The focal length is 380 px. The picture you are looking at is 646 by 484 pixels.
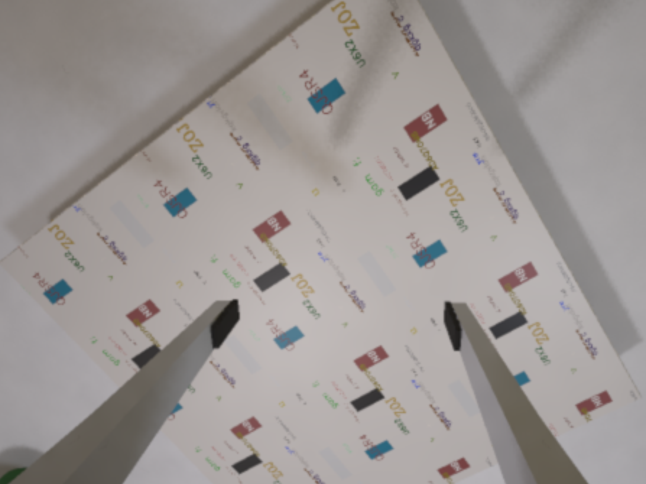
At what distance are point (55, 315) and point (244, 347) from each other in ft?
0.34

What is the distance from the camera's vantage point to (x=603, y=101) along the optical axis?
0.577 ft

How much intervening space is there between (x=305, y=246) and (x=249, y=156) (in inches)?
1.98

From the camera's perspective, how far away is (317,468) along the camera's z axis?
23.5 centimetres

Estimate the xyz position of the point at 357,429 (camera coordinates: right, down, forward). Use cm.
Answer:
(2.1, 10.9, 22.2)

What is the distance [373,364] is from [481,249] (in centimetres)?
8.6

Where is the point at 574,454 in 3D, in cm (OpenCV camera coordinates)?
(17.3, 14.6, 24.0)

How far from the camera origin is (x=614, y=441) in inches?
9.14

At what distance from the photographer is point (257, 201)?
190 mm

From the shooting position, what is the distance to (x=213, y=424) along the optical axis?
0.24 m

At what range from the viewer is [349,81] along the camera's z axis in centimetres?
16.6

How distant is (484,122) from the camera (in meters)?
0.16

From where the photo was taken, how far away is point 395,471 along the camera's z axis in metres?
0.23

